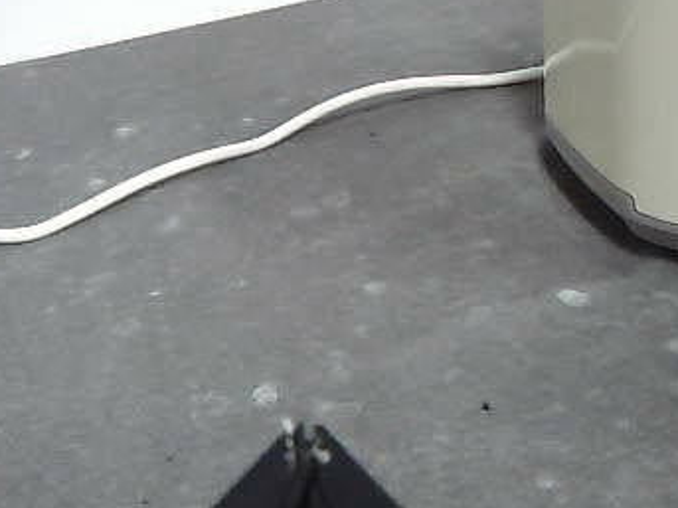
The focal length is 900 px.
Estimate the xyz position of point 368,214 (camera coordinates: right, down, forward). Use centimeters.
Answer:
(1.4, -1.9, 43.1)

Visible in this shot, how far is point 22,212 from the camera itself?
0.488 m

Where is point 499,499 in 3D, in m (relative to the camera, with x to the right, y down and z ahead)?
(0.049, 0.075, 0.273)

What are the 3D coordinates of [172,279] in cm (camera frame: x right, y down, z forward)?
(-7.6, 1.2, 40.7)

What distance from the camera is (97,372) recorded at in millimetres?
355

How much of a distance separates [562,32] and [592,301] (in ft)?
0.380

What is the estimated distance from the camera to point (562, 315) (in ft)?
1.126

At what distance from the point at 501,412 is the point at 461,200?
0.485 ft

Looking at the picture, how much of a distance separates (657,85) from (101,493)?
23.7 cm

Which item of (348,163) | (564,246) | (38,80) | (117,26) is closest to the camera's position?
(564,246)

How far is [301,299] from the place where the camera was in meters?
0.378

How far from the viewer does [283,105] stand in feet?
1.849

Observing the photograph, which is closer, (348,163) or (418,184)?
(418,184)

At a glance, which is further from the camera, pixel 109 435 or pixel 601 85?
pixel 601 85

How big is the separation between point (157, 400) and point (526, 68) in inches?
13.12

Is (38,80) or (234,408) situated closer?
(234,408)

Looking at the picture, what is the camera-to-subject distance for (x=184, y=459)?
30.7 cm

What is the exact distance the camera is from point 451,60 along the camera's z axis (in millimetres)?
584

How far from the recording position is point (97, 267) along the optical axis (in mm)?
426

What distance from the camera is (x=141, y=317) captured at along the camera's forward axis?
38.4 cm

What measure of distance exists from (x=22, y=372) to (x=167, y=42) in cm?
40.3

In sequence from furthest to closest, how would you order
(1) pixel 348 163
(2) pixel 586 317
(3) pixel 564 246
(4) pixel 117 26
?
(4) pixel 117 26 > (1) pixel 348 163 > (3) pixel 564 246 > (2) pixel 586 317

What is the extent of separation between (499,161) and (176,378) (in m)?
0.205
